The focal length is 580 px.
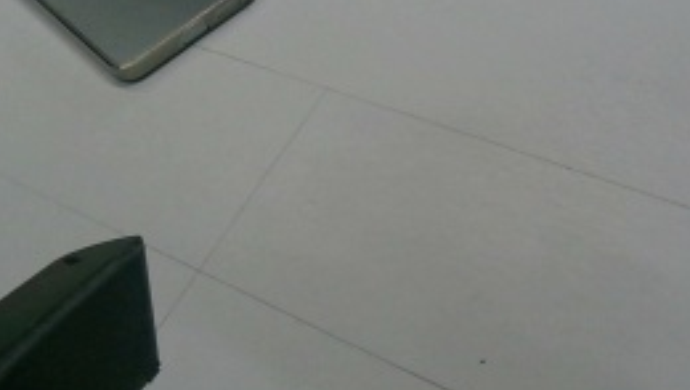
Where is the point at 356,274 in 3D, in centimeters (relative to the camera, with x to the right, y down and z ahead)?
(0.4, 2.8, 19.9)

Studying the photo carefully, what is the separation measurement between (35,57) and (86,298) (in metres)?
0.251

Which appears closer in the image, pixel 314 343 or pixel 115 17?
pixel 314 343

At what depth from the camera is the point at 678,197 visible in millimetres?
195

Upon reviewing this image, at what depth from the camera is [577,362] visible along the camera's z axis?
0.563ft

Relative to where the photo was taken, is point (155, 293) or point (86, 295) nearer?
point (86, 295)

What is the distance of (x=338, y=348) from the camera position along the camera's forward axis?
18.6 cm

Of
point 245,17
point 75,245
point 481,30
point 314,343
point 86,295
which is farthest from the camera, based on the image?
point 245,17

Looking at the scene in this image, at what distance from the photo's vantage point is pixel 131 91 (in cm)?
26.3

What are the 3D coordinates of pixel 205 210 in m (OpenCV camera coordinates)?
(-0.052, 0.006, 0.223)

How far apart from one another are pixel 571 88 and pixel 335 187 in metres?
0.102

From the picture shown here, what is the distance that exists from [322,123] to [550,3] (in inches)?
4.57

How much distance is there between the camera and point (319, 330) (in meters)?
0.191

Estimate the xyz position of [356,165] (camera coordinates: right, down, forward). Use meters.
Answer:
(0.005, -0.011, 0.224)

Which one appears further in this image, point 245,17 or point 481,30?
point 245,17

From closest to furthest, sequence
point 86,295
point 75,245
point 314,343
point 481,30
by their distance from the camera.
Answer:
point 86,295
point 314,343
point 75,245
point 481,30

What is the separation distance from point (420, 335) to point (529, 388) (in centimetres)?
3.7

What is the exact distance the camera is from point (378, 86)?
244 millimetres

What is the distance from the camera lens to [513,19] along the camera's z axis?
25.3cm

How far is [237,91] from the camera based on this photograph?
0.254 m

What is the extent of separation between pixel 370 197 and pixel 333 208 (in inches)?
0.56

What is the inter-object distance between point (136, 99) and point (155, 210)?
0.061 m

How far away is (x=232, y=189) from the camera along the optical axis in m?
0.226
